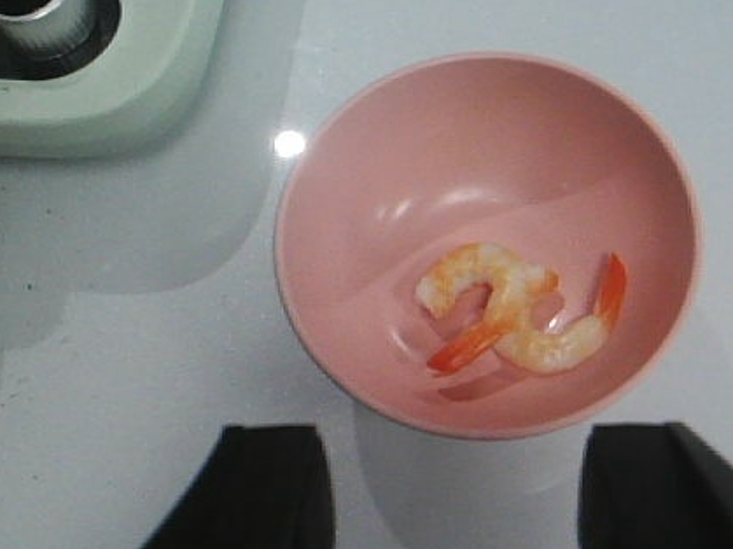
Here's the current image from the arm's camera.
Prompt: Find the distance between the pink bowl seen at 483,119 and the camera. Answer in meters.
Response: Around 0.308 meters

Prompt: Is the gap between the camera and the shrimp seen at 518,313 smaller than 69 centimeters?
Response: Yes

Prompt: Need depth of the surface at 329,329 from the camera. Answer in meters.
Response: Around 0.282 meters

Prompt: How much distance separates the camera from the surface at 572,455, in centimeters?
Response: Around 29.5 centimeters

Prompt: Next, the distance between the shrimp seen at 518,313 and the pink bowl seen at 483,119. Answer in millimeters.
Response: Around 72 millimeters

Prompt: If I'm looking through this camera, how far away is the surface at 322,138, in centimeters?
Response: Around 29.0 centimeters

